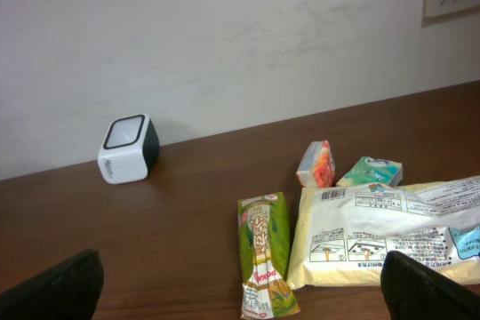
| fingertip-to-green packet at (270, 301) distance (millimeters) | 158 |
| end effector lateral offset to the large pale yellow packet at (453, 222) (millimeters; positive means right) | 177 |
| camera range to the large pale yellow packet at (453, 222) (millimeters) | 239 |
